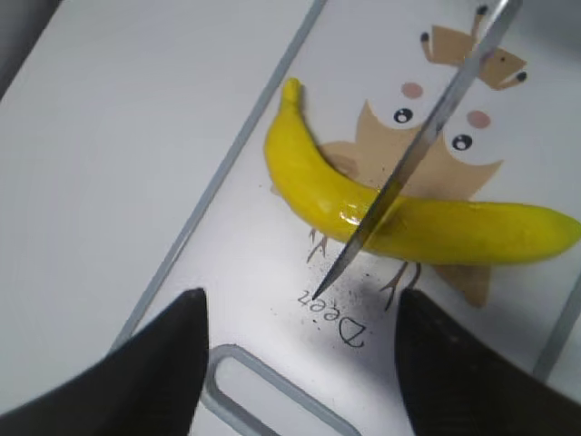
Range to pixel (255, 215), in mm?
It's 288 millimeters away.

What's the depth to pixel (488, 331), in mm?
I'd say 250 millimeters.

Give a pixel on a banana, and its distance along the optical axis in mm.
(318, 191), 246 millimeters

